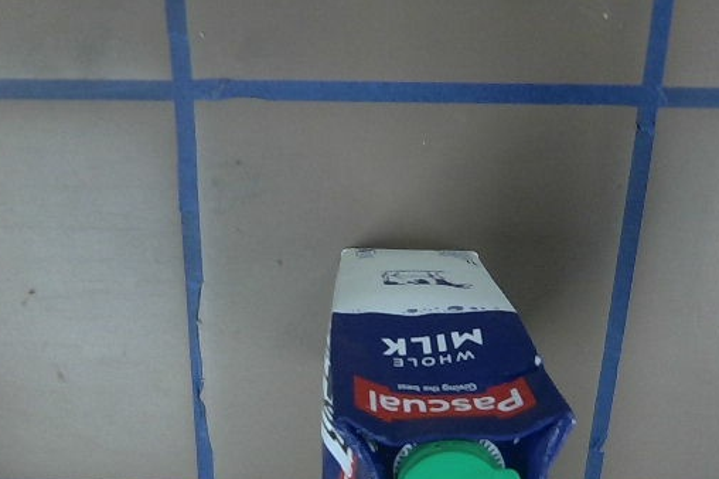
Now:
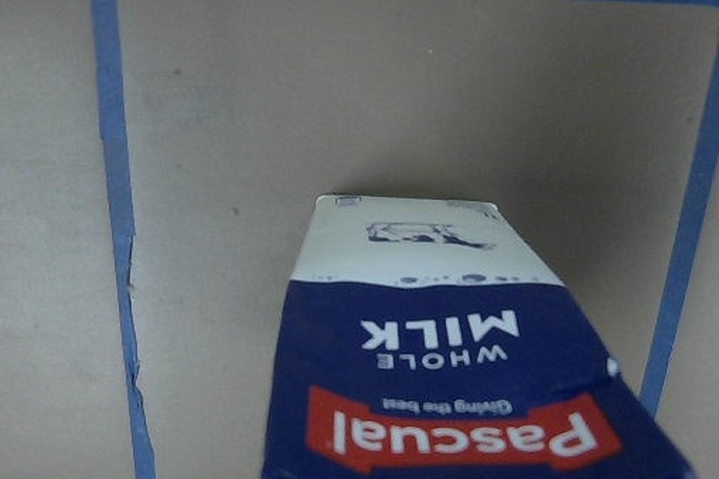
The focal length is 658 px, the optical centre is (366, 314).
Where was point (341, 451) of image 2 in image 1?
[374, 410]
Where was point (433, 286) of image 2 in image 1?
[428, 314]
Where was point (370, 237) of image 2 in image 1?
[384, 281]
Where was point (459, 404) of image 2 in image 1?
[444, 386]
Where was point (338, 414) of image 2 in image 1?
[371, 391]
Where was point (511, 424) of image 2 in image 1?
[476, 396]
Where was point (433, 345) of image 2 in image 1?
[428, 351]
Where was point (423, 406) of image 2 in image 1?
[422, 387]
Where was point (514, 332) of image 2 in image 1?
[480, 342]
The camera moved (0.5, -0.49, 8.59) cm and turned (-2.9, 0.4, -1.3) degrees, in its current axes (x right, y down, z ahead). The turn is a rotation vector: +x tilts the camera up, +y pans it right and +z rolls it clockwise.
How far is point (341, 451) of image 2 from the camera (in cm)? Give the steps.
In image 1: (374, 410)
Lens distortion: small
Corrected for the turn = (374, 410) rotated by (2.9, -0.4, 1.3) degrees = (368, 376)
Disparity in y = 376 - 451 = -75 px
Pixels from centre = 376 - 314 = 62 px
Depth = (focal length × move down - pixels from centre × move ahead) / disparity = (658 × (-0.49) - 62 × 8.59) / (-75) = (-322.42 - 532.58) / (-75) = -855 / (-75) = 11.4 cm
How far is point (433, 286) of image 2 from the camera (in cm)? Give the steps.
In image 1: (428, 314)
Lens distortion: small
Corrected for the turn = (428, 314) rotated by (2.9, -0.4, 1.3) degrees = (424, 282)
Disparity in x = 424 - 433 = -9 px, too small to triangulate
Depth by eye ≈ 16.8 cm
